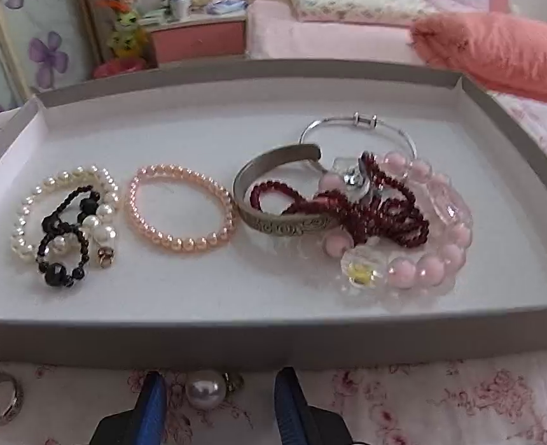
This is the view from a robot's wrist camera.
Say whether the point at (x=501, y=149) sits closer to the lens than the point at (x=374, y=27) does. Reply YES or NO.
YES
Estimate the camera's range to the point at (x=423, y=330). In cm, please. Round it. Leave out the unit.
11
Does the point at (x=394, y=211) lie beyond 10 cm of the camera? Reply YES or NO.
YES
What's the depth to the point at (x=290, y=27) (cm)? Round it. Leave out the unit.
145
